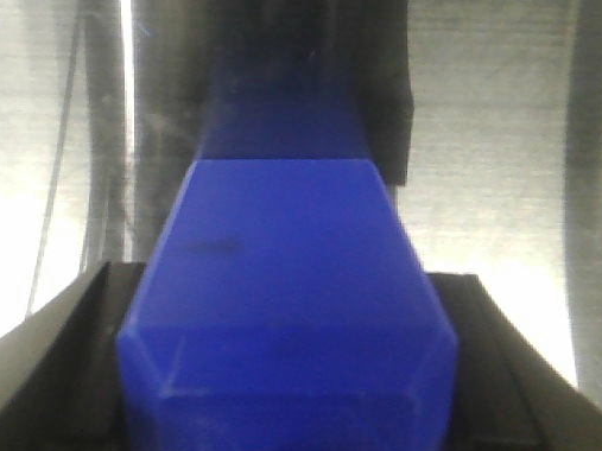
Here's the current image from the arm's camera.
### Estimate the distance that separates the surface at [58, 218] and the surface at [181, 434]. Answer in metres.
0.090 metres

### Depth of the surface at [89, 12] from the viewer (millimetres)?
122 millimetres

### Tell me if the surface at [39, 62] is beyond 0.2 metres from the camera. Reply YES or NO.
NO

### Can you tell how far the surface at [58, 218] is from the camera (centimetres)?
14.6 centimetres

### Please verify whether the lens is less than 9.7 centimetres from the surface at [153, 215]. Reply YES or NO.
NO

